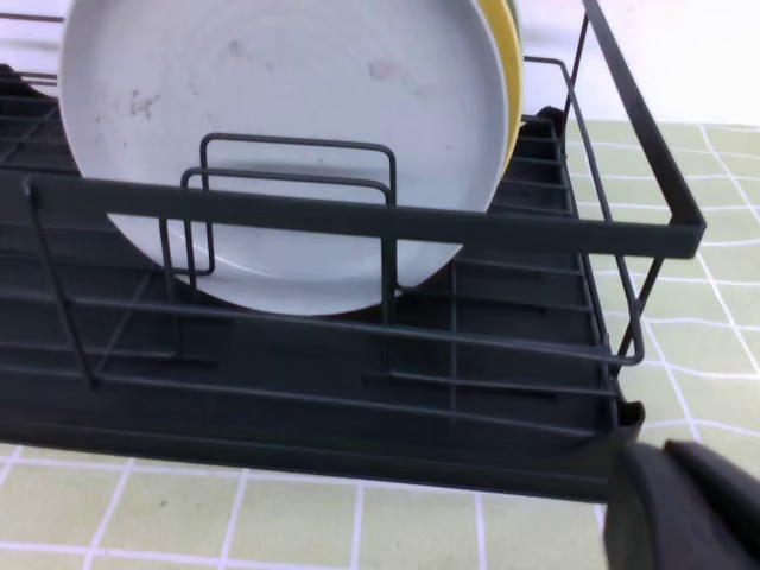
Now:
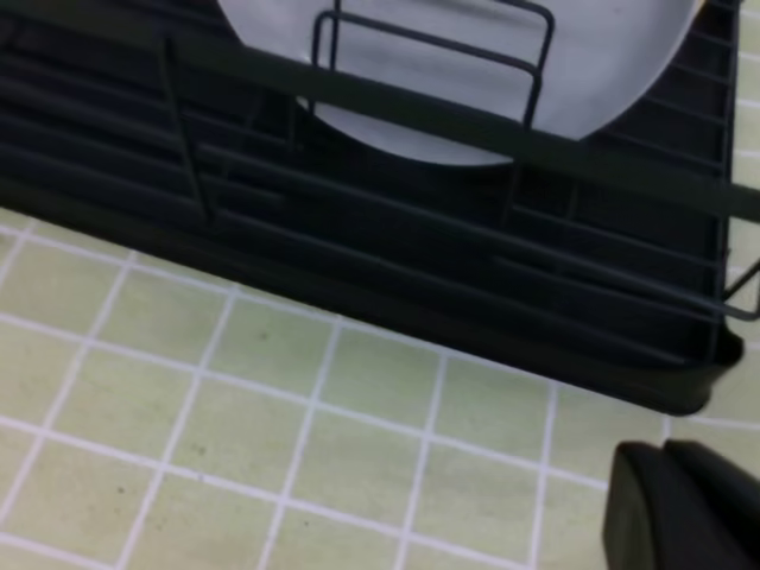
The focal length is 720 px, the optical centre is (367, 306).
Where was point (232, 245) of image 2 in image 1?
[122, 418]
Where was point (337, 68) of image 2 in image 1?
[215, 243]
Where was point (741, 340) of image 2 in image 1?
[638, 403]
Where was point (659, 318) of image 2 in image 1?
[561, 410]
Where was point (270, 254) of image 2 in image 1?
[163, 420]
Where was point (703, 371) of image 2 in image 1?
[614, 436]
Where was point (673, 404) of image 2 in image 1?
[597, 488]
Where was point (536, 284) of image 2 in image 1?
[436, 401]
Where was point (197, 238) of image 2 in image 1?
[85, 418]
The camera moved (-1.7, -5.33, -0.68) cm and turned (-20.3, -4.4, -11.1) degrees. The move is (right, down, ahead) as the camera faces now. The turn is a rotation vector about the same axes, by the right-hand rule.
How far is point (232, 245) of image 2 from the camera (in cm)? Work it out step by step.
Match in image 1: (122, 418)
Lens distortion: small
Without the rotation = (122, 418) rotated by (20.3, 4.4, 11.1) degrees = (186, 118)
Disparity in y = 118 − 245 = -127 px
Pixels from centre = 118 − 306 = -188 px
Depth = (focal length × move down − pixels from centre × move ahead) ÷ disparity = (720 × (-5.33) − (-188) × (-0.68)) ÷ (-127) = (-3837.6 − 127.84) ÷ (-127) = -3965.44 ÷ (-127) = 31.2 cm
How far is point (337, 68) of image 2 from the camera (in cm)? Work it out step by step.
Match in image 1: (215, 243)
Lens distortion: small
Without the rotation = (215, 243) rotated by (20.3, 4.4, 11.1) degrees = (302, -57)
Disparity in y = -57 − 68 = -125 px
Pixels from centre = -57 − 306 = -363 px
Depth = (focal length × move down − pixels from centre × move ahead) ÷ disparity = (720 × (-5.33) − (-363) × (-0.68)) ÷ (-125) = (-3837.6 − 246.84) ÷ (-125) = -4084.44 ÷ (-125) = 32.7 cm
